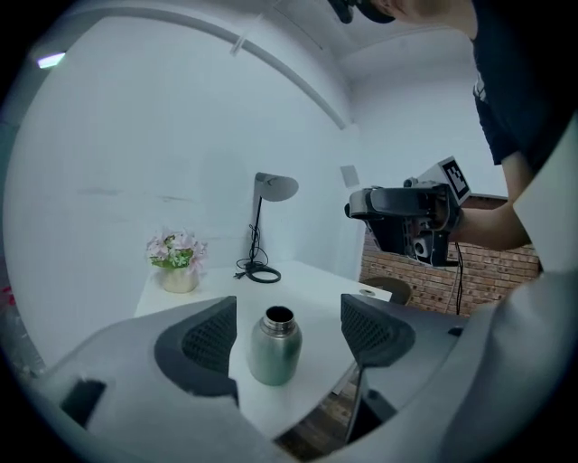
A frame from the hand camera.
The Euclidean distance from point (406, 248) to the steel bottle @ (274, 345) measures 240 mm.
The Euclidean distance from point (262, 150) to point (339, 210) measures 908 mm.
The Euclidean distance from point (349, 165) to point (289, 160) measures 823 mm.
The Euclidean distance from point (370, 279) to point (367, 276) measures 246 mm.
